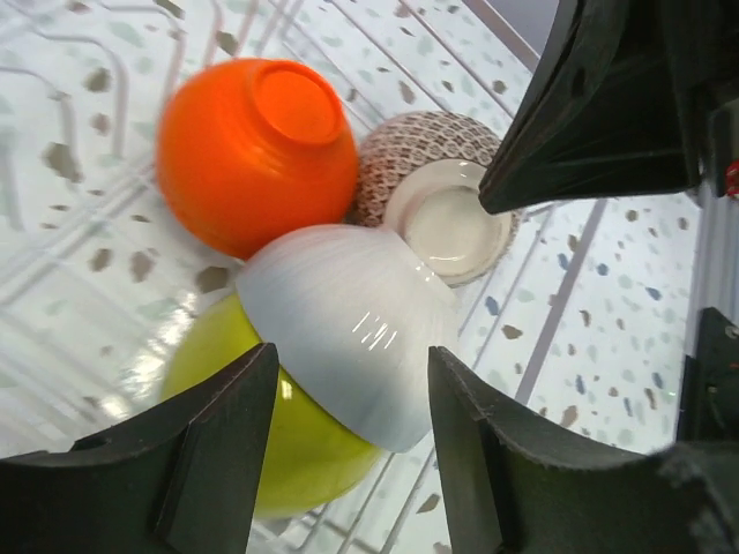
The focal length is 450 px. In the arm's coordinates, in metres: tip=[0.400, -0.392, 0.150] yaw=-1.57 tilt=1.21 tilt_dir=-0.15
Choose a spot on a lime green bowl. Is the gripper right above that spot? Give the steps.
Lime green bowl: at (316, 461)
Going straight down, the gripper lands at: (325, 367)
Offset right in the image ≈ 0.004 m
Offset up in the image ≈ -0.034 m
Image right, in the arm's axes = (cos(yaw), sin(yaw)) = (cos(-1.57), sin(-1.57)) = (0.001, -1.000)
Image up, in the arm's axes = (-sin(yaw), cos(yaw)) = (1.000, 0.001)
Move = offset right × image right + offset up × image up = 0.004 × (0.001, -1.000) + (-0.034) × (1.000, 0.001) = (-0.034, -0.004) m
Goal = tip + move = (0.400, -0.392) + (-0.034, -0.004) = (0.366, -0.396) m
Distance to move = √((-0.034)² + (-0.004)²) = 0.034 m
Lined up (within 0.02 m)? 0.034 ≥ 0.02, so no
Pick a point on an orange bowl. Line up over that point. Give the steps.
Orange bowl: at (258, 161)
Going straight down, the gripper lands at: (325, 367)
Offset right in the image ≈ -0.031 m
Offset up in the image ≈ 0.096 m
Image right, in the arm's axes = (cos(yaw), sin(yaw)) = (cos(-1.57), sin(-1.57)) = (0.001, -1.000)
Image up, in the arm's axes = (-sin(yaw), cos(yaw)) = (1.000, 0.001)
Move = offset right × image right + offset up × image up = -0.031 × (0.001, -1.000) + 0.096 × (1.000, 0.001) = (0.096, 0.031) m
Goal = tip + move = (0.400, -0.392) + (0.096, 0.031) = (0.496, -0.361) m
Distance to move = √(0.096² + 0.031²) = 0.101 m
Already lined up (within 0.02 m)? 0.101 ≥ 0.02, so no
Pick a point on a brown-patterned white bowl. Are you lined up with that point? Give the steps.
Brown-patterned white bowl: at (424, 161)
Going straight down, the gripper lands at: (325, 367)
Offset right in the image ≈ 0.058 m
Offset up in the image ≈ 0.121 m
Image right, in the arm's axes = (cos(yaw), sin(yaw)) = (cos(-1.57), sin(-1.57)) = (0.001, -1.000)
Image up, in the arm's axes = (-sin(yaw), cos(yaw)) = (1.000, 0.001)
Move = offset right × image right + offset up × image up = 0.058 × (0.001, -1.000) + 0.121 × (1.000, 0.001) = (0.121, -0.058) m
Goal = tip + move = (0.400, -0.392) + (0.121, -0.058) = (0.521, -0.450) m
Distance to move = √(0.121² + (-0.058)²) = 0.134 m
Lined up (within 0.02 m)? 0.134 ≥ 0.02, so no
